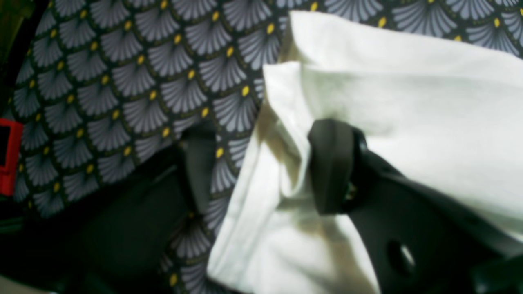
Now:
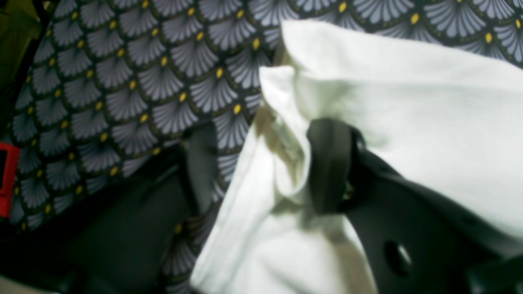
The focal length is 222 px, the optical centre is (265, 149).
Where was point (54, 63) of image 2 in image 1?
[56, 35]
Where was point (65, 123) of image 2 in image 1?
[71, 97]
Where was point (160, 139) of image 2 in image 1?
[171, 118]
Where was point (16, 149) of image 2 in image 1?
[19, 125]
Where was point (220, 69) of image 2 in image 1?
[231, 48]
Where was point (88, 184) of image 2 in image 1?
[100, 164]
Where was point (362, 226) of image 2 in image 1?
on the gripper
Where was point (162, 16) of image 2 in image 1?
out of view
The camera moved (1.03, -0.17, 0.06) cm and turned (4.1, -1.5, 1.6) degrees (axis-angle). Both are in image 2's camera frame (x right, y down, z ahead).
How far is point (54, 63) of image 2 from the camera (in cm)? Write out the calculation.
Same point in image 1: (56, 35)
Lens distortion: small
Corrected for the turn = (56, 35) rotated by (-4.1, 1.5, -1.6) degrees = (70, 62)
Parallax in x = 70 - 54 = 16 px
Pixels from centre = 70 - 265 = -195 px
Depth = (focal length * move right - pixels from centre * move ahead) / parallax = (222 * 1.03 - (-195) * 0.06) / 16 = (228.66 - (-11.7)) / 16 = 240.36 / 16 = 15.0 cm
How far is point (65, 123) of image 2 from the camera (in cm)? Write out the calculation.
Same point in image 1: (71, 97)
Lens distortion: small
Corrected for the turn = (71, 97) rotated by (-4.1, 1.5, -1.6) degrees = (82, 120)
Parallax in x = 82 - 65 = 17 px
Pixels from centre = 82 - 265 = -183 px
Depth = (focal length * move right - pixels from centre * move ahead) / parallax = (222 * 1.03 - (-183) * 0.06) / 17 = (228.66 - (-10.98)) / 17 = 239.64 / 17 = 14.1 cm
